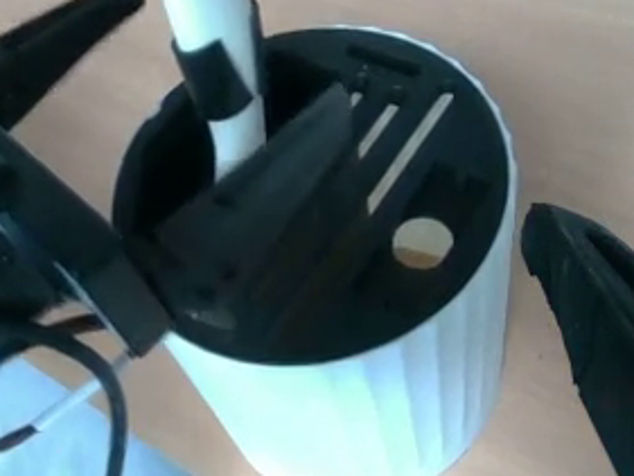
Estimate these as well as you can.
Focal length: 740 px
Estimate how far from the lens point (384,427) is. 31.7 centimeters
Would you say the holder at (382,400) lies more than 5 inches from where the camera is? yes
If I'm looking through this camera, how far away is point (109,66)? 62.5 centimeters
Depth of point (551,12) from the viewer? 56.1 centimeters
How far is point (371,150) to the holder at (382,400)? 9.7 centimeters
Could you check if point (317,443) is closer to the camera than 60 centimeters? yes
